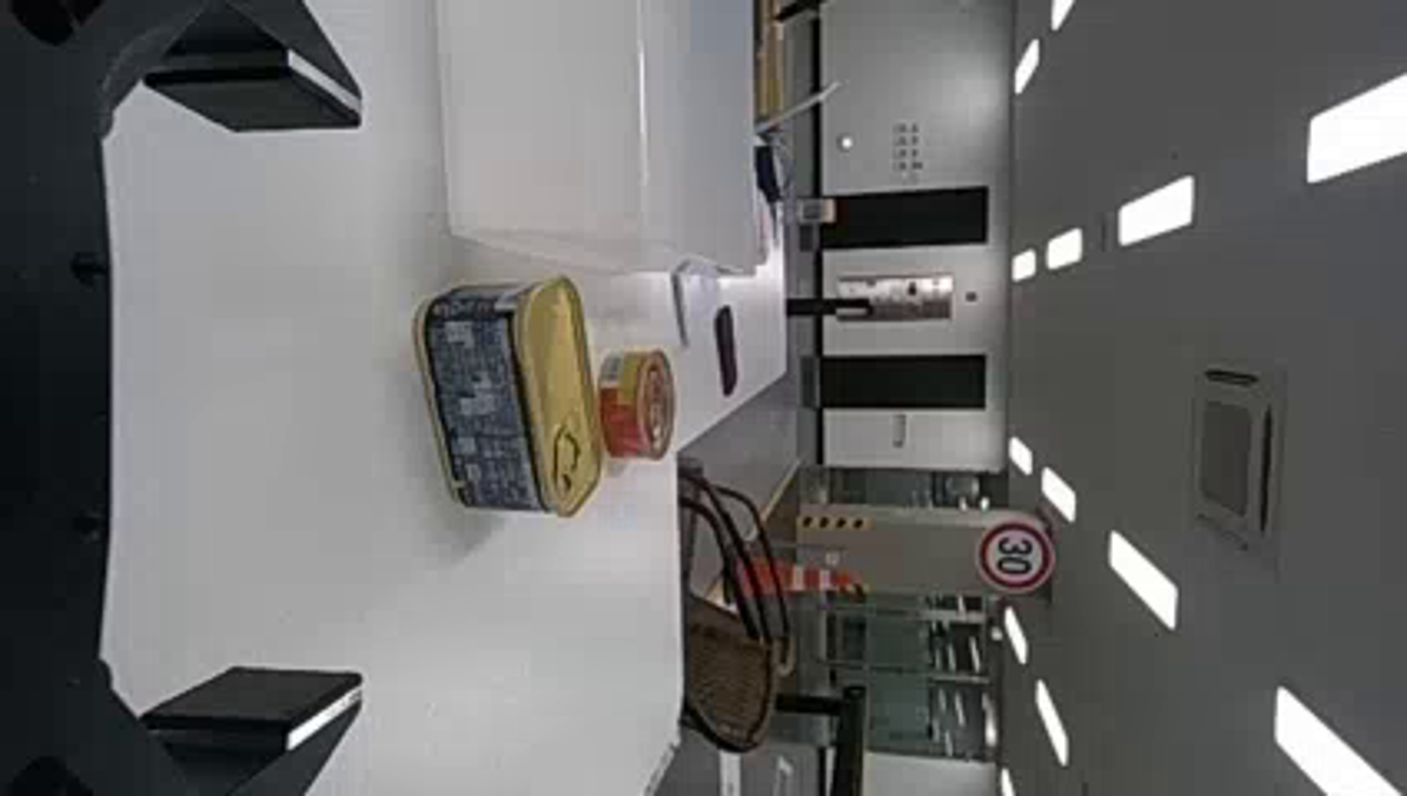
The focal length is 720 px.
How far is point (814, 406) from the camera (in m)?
11.395
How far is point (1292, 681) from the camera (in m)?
3.187
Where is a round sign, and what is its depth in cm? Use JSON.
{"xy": [1017, 548], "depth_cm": 457.8}
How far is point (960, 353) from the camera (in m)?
10.824
